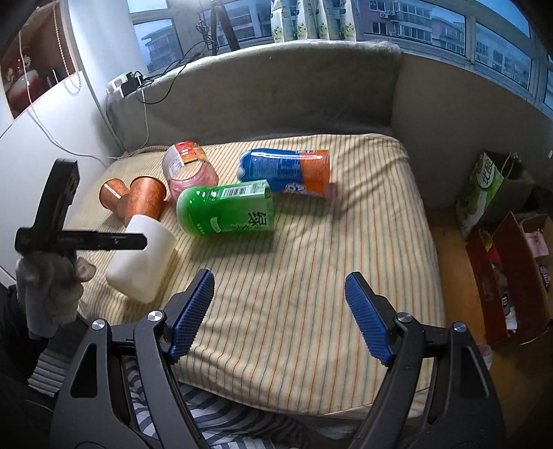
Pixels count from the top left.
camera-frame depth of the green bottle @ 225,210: roughly 9.5 inches
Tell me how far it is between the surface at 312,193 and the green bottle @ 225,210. roughly 4.3 inches
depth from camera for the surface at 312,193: roughly 10.6 inches
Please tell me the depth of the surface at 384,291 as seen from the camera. roughly 7.4 inches
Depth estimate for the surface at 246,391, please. roughly 5.9 inches
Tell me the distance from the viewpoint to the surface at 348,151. roughly 13.6 inches
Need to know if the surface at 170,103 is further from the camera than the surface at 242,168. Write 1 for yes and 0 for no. 1
